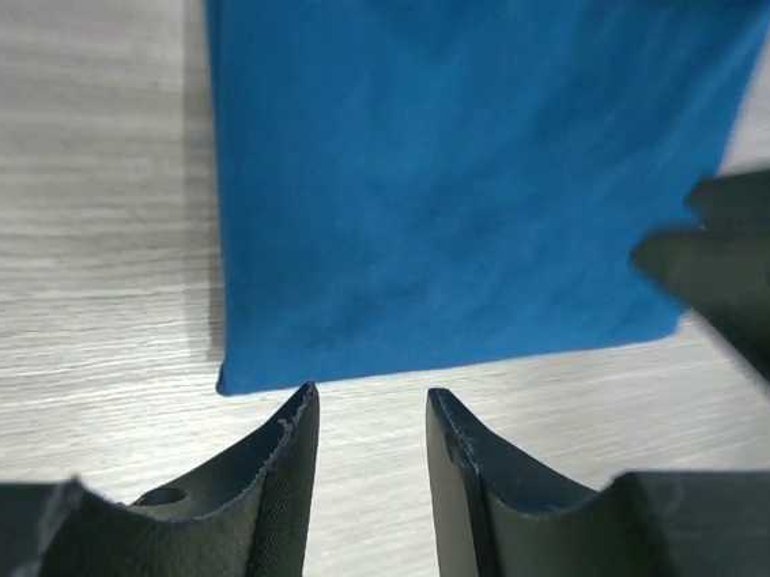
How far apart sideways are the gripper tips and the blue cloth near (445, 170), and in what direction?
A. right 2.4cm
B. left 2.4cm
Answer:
A.
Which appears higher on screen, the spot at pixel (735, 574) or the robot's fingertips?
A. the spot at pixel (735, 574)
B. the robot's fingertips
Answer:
B.
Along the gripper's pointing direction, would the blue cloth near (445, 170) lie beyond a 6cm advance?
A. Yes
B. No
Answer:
A.
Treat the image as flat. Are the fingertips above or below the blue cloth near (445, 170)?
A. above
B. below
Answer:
B.
